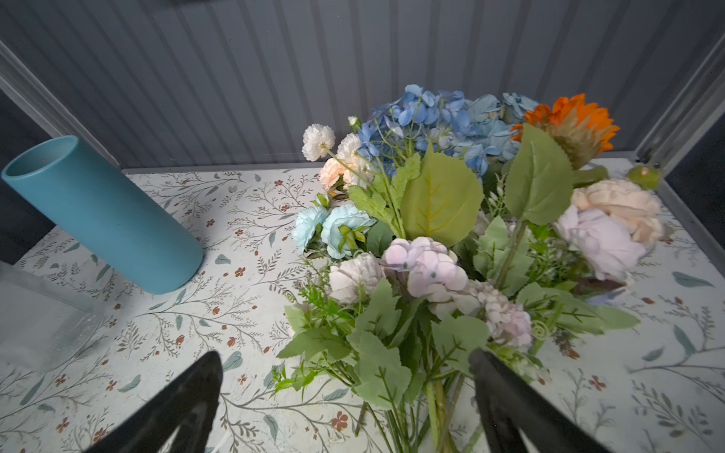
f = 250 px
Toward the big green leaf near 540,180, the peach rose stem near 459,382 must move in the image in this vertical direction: up.
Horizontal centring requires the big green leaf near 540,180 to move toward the left.
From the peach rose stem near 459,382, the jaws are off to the left as seen in the photo.
